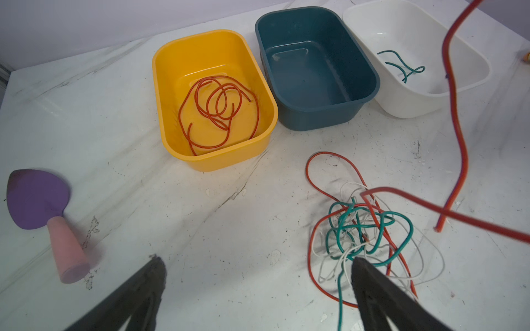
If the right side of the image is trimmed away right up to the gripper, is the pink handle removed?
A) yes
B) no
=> B)
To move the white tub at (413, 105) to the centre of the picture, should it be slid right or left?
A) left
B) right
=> A)
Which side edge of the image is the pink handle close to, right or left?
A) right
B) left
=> B)
